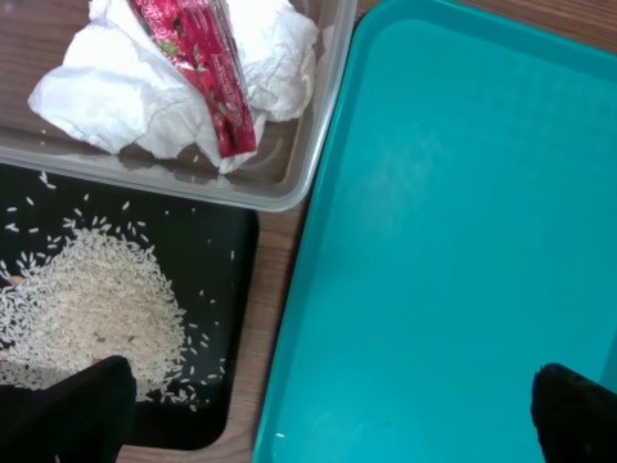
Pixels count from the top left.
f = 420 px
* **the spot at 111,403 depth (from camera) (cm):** 8.9
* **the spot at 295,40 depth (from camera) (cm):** 28.8
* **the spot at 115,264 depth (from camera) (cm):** 31.2
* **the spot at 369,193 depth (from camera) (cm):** 31.9
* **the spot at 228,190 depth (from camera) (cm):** 22.4
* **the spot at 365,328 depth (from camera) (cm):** 33.3
